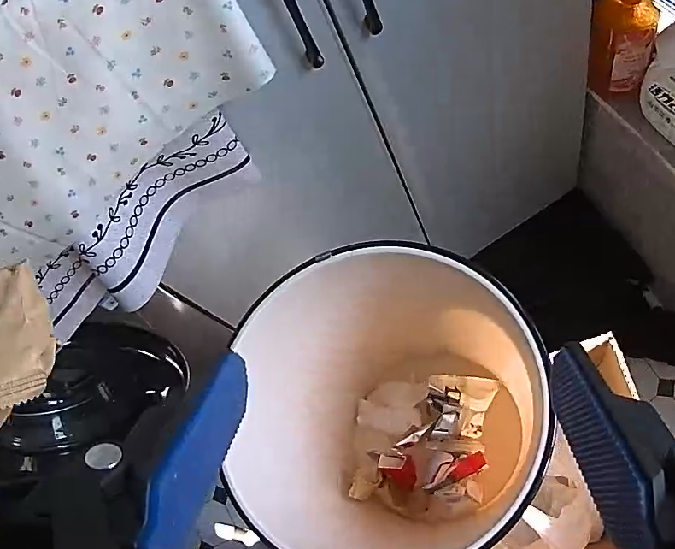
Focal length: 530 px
1. whats closer to the camera the surface at (524, 292) or the surface at (365, 26)
Reply in plain English.
I'd say the surface at (365, 26).
2. whats closer to the camera the surface at (49, 533) or the surface at (393, 214)
Reply in plain English.
I'd say the surface at (49, 533).
3. whats closer to the camera the surface at (419, 378) or the surface at (144, 525)
Reply in plain English.
I'd say the surface at (144, 525).
4. For this image, determine the depth of the surface at (292, 139). Report lengths in cm. Reply in plain English.
The camera is 54.6 cm from the surface at (292, 139).
5. Distance of the surface at (419, 378) relative to the surface at (365, 26)? Report lengths in cm. Reply in plain English.
37.1 cm
6. I want to know how far the surface at (524, 292) is from the surface at (292, 139). Report lengths in cm. Reply in plain English.
Just about 63.7 cm.
